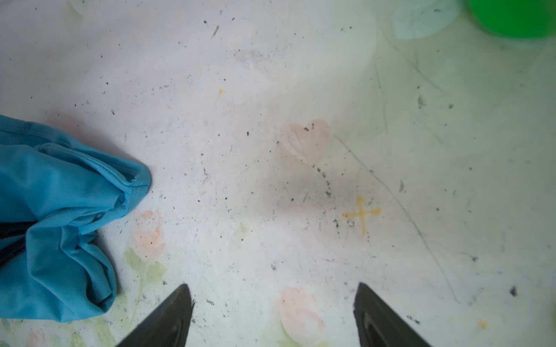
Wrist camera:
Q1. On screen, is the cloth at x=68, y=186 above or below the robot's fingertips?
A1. In the picture, the cloth at x=68, y=186 is above the robot's fingertips.

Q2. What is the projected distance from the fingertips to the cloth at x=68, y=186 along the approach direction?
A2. 86 mm or so.

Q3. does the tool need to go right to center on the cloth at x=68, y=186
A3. No

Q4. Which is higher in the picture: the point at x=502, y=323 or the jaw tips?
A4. The jaw tips are higher in the picture.

